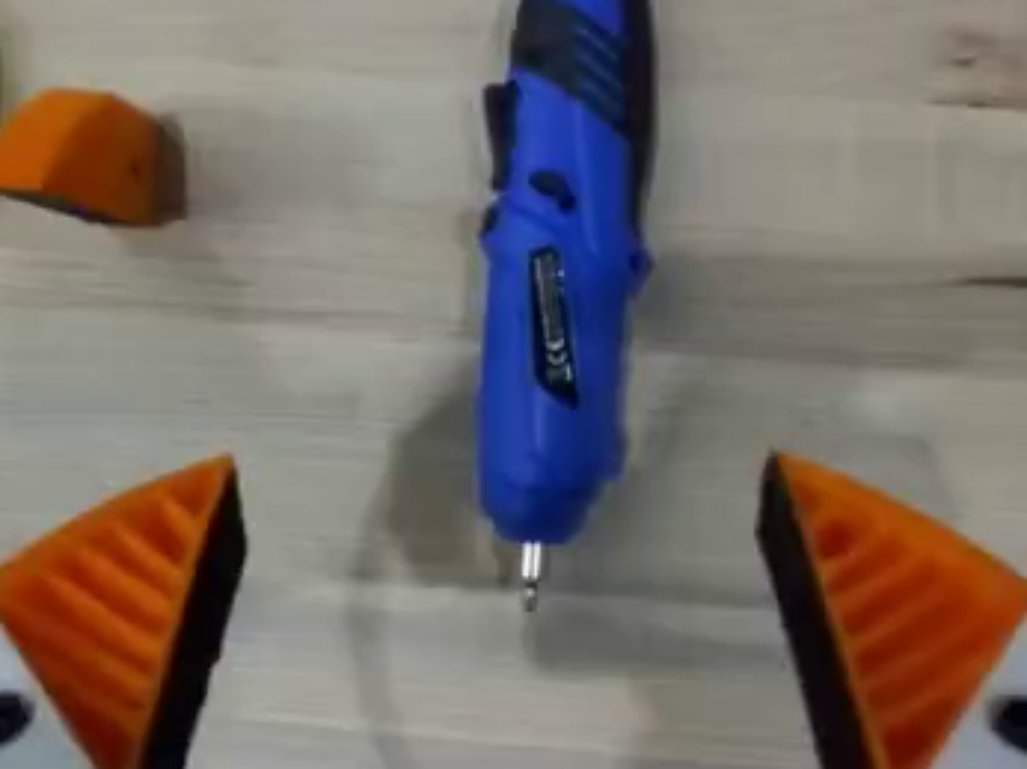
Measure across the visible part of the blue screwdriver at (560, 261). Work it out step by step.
Physical size ≈ 5.3 cm
Opposite edges: (484, 259), (647, 265)
Size in pixels = √((647 − 484)² + (265 − 259)²) = 163 px
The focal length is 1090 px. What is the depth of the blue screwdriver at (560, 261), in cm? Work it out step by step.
Depth = focal length × physical size ÷ size in pixels = 1090 × 5.3 ÷ 163 = 35.4 cm
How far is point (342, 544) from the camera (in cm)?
39.3
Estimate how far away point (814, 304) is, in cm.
37.7
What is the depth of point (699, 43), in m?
0.37
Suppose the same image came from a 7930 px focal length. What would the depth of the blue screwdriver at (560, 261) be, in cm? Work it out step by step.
Depth = focal length × physical size ÷ size in pixels = 7930 × 5.3 ÷ 163 = 257.8 cm
